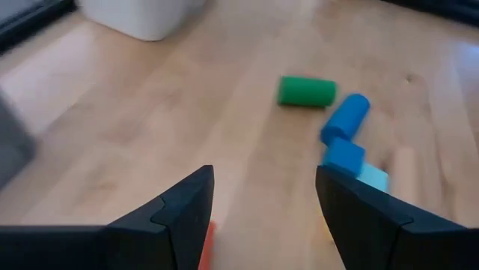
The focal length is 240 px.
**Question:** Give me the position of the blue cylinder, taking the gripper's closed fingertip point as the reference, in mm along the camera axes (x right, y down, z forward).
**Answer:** 89, -32, 125

